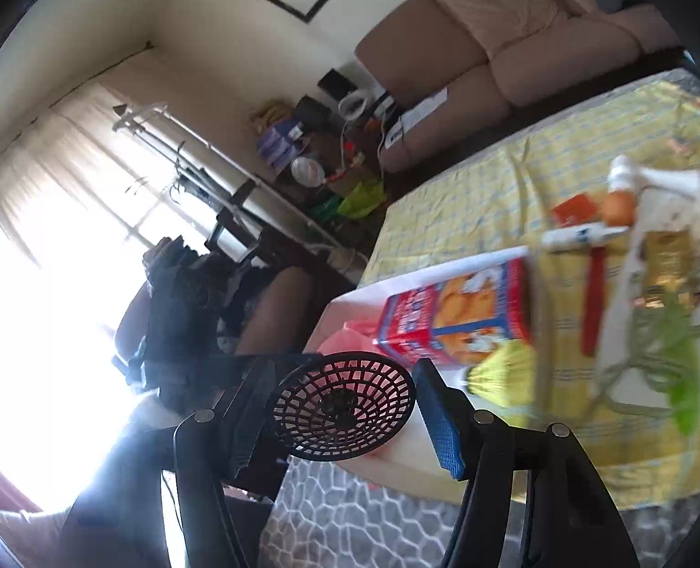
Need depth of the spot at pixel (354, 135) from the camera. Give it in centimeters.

111.4 centimeters, roughly.

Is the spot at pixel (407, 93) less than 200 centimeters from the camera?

yes

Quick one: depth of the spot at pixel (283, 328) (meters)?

The depth is 0.896 meters.

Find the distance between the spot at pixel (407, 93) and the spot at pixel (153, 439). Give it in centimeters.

My estimate is 168.6 centimeters.

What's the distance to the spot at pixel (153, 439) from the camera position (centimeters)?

Estimated at 5.8 centimeters.

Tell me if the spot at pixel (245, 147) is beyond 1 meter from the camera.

yes

